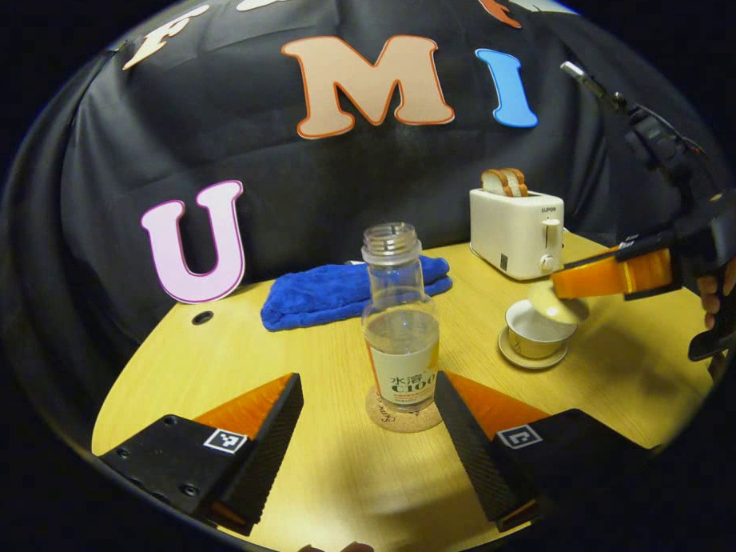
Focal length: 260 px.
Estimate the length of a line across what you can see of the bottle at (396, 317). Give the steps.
Physical size: about 5.1 cm
Edge pixels: (362, 326), (434, 309)
Size in pixels = sqrt((434 - 362)^2 + (326 - 309)^2) = 74 px
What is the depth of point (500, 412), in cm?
8.7
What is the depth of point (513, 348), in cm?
25.3
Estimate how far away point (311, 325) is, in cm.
41.1
